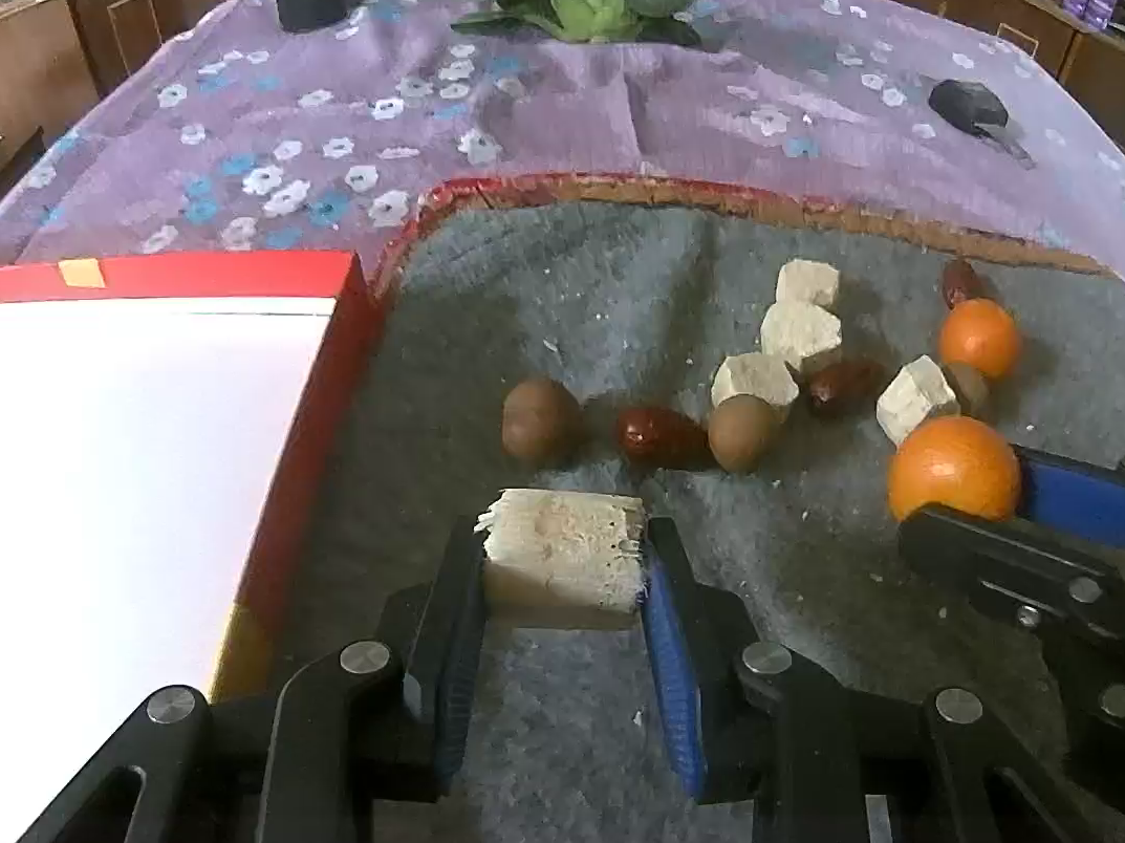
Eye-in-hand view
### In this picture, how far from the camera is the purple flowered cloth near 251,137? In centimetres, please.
31.8 centimetres

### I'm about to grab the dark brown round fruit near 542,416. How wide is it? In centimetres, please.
2.2 centimetres

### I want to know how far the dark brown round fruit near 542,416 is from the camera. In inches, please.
7.0 inches

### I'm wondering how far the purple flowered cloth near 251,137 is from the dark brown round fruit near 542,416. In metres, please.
0.266 metres

